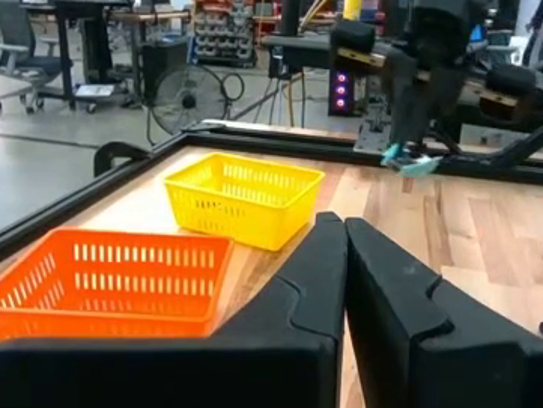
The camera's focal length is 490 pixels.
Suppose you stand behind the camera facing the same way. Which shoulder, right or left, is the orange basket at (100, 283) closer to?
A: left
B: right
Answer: A
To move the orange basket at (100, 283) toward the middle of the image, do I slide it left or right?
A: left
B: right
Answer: B
